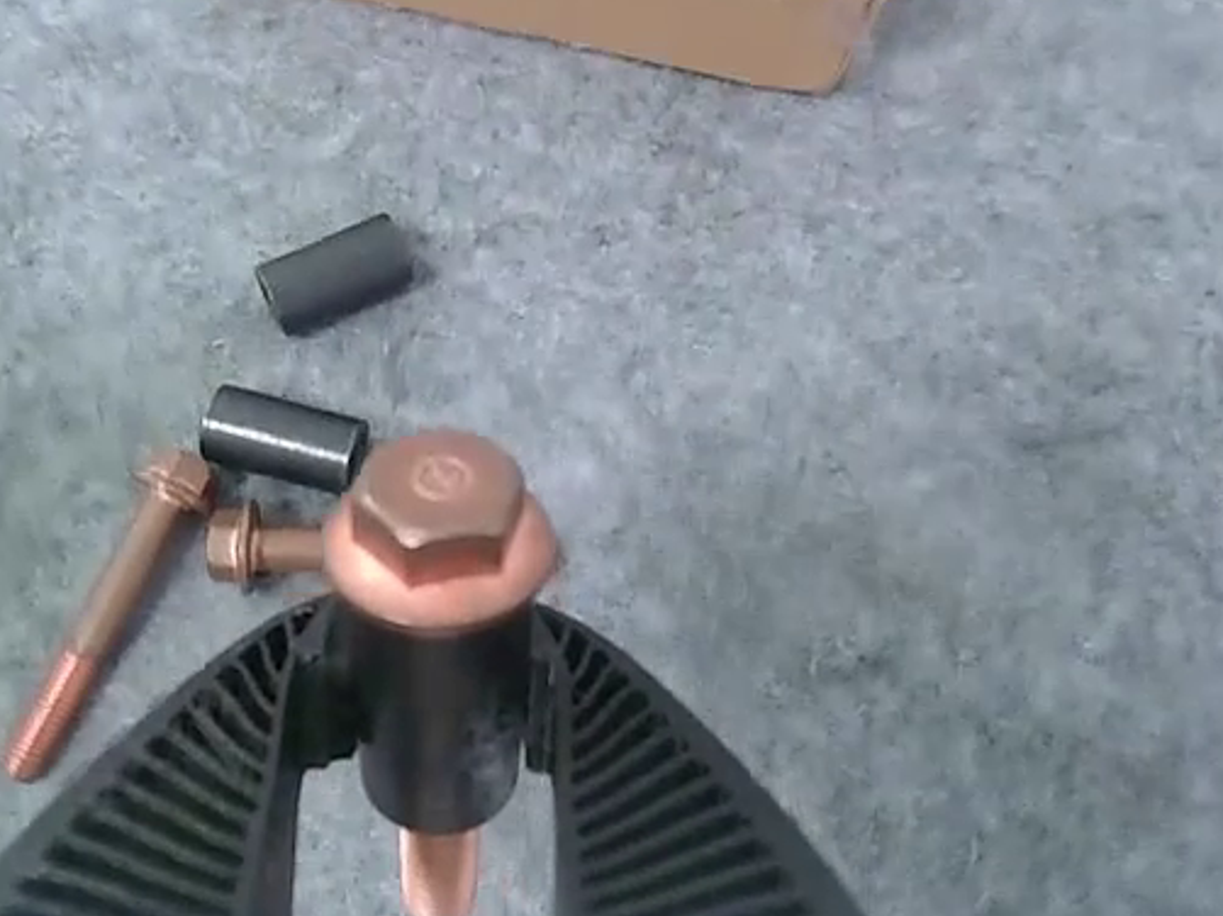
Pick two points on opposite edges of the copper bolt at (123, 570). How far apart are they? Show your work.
Actual size ≈ 7.4 cm
Opposite edges: (4, 764), (194, 455)
Apparent size = √((194 - 4)² + (764 - 455)²) = 363 px
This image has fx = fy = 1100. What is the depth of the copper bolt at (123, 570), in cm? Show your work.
Distance = focal length · actual size / apparent size = 1100 · 7.4 / 363 = 22.4 cm
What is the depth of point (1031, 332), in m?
0.270
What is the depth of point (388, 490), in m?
0.098
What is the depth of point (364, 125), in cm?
28.8
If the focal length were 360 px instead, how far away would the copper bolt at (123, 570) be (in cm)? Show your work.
Distance = focal length · actual size / apparent size = 360 · 7.4 / 363 = 7.3 cm
